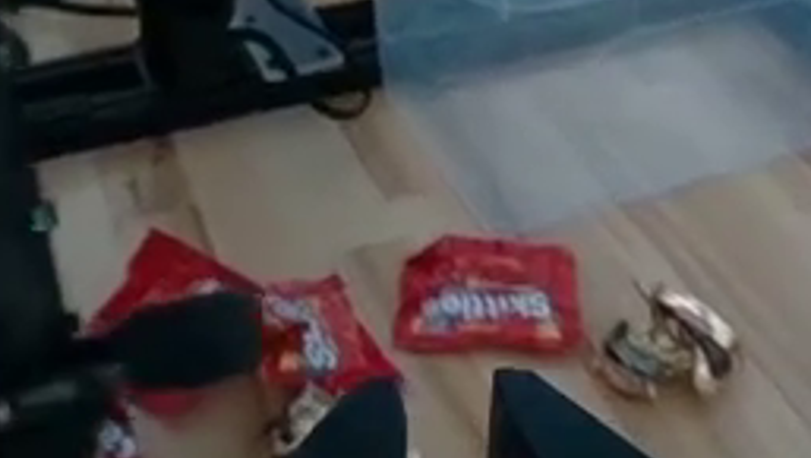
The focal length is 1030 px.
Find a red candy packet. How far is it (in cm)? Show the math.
Location: (490, 292)
Endpoints: (402, 295), (575, 295)
Apparent size = 575 − 402 = 173 px
Actual size ≈ 8.0 cm
Depth = focal length × actual size ÷ apparent size = 1030 × 8.0 ÷ 173 = 47.6 cm
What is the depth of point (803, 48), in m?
0.497
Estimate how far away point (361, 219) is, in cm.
52.8
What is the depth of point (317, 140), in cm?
58.2
